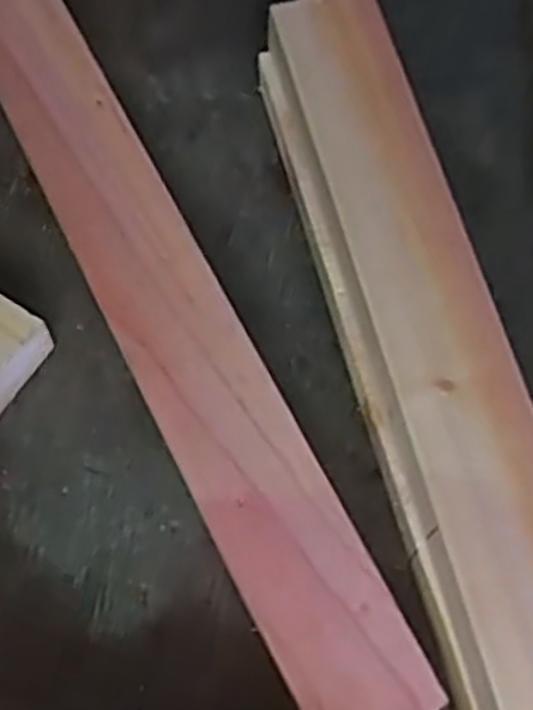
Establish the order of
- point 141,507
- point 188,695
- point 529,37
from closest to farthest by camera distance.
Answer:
point 188,695 < point 141,507 < point 529,37

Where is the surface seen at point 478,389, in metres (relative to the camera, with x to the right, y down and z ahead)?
(0.092, 0.015, 0.371)

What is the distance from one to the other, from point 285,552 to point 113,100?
0.847 feet

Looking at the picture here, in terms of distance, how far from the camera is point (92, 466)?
42.1cm

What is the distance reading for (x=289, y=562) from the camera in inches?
14.75

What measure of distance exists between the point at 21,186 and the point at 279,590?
266mm

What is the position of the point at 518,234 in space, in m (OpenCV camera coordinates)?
(0.140, -0.067, 0.478)

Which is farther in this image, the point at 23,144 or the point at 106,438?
the point at 23,144

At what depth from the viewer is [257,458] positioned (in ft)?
1.295

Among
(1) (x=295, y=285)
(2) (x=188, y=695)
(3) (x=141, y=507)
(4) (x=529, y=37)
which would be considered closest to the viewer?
(2) (x=188, y=695)

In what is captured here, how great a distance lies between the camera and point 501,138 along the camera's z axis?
510 mm

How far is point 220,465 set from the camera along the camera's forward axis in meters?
0.397

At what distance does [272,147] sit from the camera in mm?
488

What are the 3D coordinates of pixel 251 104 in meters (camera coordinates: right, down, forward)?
(-0.009, -0.145, 0.502)

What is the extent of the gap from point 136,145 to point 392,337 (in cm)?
17.2

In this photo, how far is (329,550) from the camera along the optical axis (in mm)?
376

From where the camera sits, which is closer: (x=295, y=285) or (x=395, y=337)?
(x=395, y=337)

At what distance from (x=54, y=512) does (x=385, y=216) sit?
212 mm

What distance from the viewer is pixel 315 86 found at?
1.364 ft

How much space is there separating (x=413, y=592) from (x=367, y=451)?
0.237ft

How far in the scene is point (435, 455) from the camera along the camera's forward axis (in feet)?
1.201

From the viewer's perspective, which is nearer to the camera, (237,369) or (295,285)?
(237,369)

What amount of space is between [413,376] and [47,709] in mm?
222
